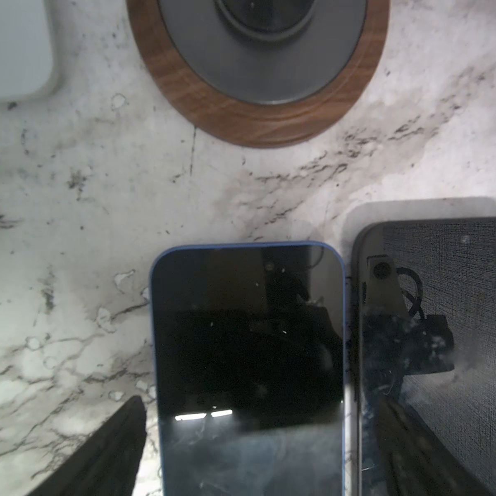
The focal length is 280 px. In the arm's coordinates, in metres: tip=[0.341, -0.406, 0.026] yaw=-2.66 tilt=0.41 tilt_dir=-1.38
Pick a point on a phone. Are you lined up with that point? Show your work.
Phone: at (248, 305)
Going straight down, the gripper lands at: (252, 395)
Offset right in the image ≈ -0.001 m
Offset up in the image ≈ 0.032 m
Image right, in the arm's axes = (cos(yaw), sin(yaw)) = (cos(-2.66), sin(-2.66)) = (-0.886, -0.463)
Image up, in the arm's axes = (-sin(yaw), cos(yaw)) = (0.463, -0.886)
Move = offset right · image right + offset up · image up = -0.001 · (-0.886, -0.463) + 0.032 · (0.463, -0.886) = (0.016, -0.028) m
New position = tip + move = (0.341, -0.406) + (0.016, -0.028) = (0.357, -0.434) m
Distance to move = √(0.016² + (-0.028)²) = 0.032 m
Lined up (within 0.02 m)? 0.032 ≥ 0.02, so no
